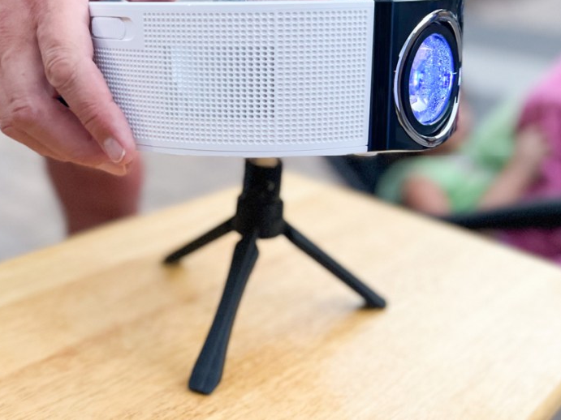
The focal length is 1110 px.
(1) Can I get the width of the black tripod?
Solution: Around 14.2 centimeters across.
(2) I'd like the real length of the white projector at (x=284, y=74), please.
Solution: Estimated 18.1 centimeters.
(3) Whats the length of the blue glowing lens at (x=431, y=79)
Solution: It measures roughly 4.9 centimeters.
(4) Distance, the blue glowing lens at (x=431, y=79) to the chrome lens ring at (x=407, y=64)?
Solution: roughly 2.8 centimeters
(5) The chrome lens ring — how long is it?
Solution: It's about 7.0 centimeters long.
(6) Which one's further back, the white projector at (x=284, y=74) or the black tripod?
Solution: The black tripod is more distant.
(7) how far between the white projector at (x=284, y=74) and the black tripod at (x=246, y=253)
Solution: That's roughly 14.0 centimeters.
